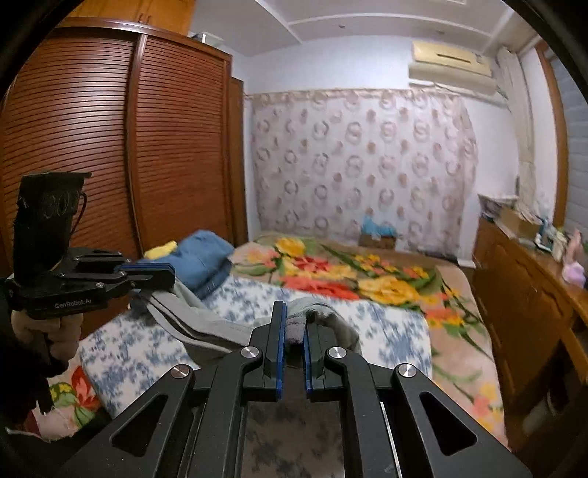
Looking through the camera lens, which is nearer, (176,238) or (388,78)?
(176,238)

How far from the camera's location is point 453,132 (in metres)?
1.558

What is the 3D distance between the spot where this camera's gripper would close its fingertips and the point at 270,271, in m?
1.138

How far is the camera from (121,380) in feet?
1.007

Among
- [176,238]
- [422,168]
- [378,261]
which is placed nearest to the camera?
[176,238]

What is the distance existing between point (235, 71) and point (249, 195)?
1499mm

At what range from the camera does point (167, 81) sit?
80.5cm

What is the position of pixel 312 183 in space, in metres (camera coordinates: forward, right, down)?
(2.304, 0.237, -0.738)

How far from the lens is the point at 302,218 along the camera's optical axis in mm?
2484

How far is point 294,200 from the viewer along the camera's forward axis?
2.449m

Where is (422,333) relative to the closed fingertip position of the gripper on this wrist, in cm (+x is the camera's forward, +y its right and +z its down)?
(29.6, 28.3, 13.0)

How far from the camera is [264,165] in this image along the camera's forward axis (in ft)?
8.019

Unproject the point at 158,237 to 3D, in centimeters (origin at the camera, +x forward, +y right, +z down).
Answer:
(102.0, -64.2, -9.1)

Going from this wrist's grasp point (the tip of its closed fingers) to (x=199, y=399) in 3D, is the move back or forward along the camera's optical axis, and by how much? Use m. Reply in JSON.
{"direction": "back", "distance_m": 0.065}

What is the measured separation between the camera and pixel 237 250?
1520 mm

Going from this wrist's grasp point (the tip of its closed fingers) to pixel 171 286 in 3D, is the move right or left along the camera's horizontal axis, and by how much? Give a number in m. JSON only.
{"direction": "left", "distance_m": 0.107}

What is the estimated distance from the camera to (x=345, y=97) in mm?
1854

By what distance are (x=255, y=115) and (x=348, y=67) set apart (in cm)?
115.0

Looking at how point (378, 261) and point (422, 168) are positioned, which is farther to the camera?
point (422, 168)

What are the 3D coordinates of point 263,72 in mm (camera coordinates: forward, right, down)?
(2040, -297, -2071)

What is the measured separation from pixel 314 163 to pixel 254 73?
1.360 metres

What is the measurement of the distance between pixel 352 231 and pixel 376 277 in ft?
3.808

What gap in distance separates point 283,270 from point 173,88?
117.3 centimetres

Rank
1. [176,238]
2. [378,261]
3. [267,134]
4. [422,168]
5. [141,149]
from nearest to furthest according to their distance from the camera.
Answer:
[141,149] → [176,238] → [378,261] → [422,168] → [267,134]

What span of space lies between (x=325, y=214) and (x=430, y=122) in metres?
1.446

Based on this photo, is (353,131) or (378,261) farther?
(353,131)

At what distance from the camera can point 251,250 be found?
5.010 ft
